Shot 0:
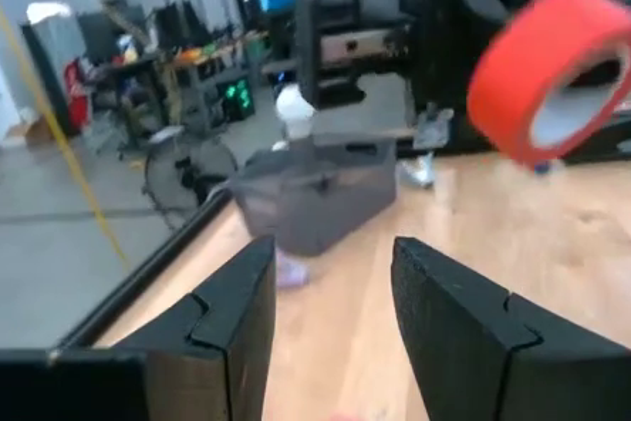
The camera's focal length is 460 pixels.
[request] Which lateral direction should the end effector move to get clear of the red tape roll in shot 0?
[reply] left
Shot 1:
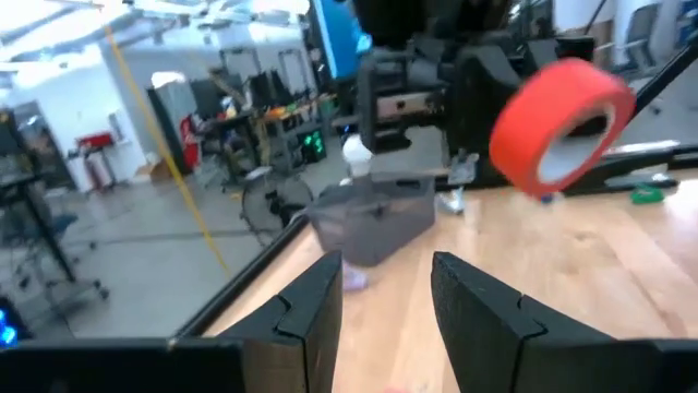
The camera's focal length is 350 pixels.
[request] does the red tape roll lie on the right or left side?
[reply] right
